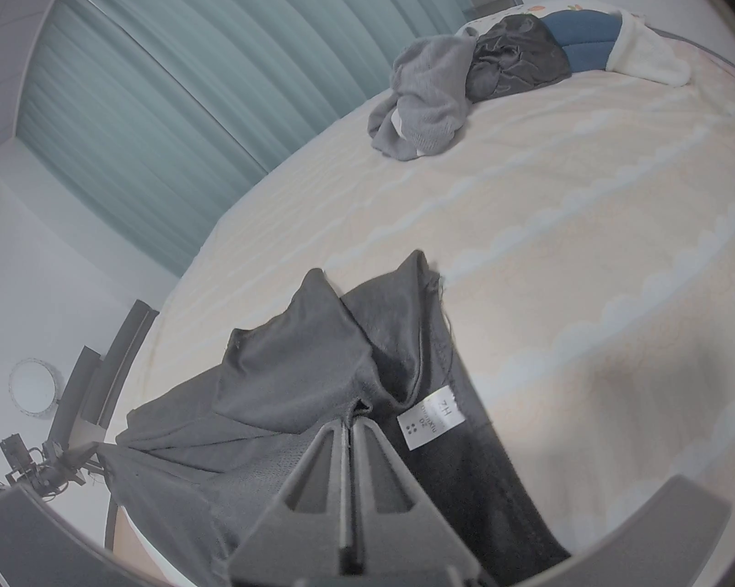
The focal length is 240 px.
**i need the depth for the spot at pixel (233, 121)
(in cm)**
From the viewpoint of this photo, the spot at pixel (233, 121) is 111.8 centimeters away.

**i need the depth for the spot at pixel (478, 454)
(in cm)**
From the viewpoint of this photo, the spot at pixel (478, 454) is 8.6 centimeters away.

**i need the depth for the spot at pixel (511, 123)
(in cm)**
From the viewpoint of this photo, the spot at pixel (511, 123) is 21.1 centimeters away.

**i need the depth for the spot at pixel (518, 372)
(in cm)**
From the viewpoint of this photo, the spot at pixel (518, 372) is 9.9 centimeters away.

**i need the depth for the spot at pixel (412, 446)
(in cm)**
From the viewpoint of this photo, the spot at pixel (412, 446) is 10.1 centimeters away.

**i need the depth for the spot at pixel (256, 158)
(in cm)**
From the viewpoint of this photo, the spot at pixel (256, 158) is 131.9 centimeters away.

